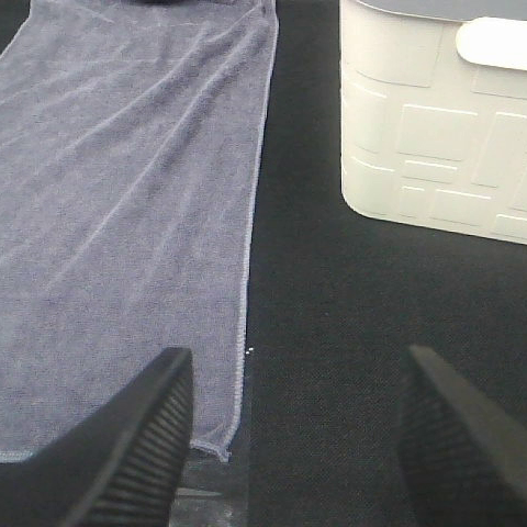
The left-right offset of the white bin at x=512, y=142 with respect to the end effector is 148 mm right.
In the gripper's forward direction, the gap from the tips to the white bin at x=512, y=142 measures 258 mm.
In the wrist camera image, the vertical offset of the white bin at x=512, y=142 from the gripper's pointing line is 6 mm up.
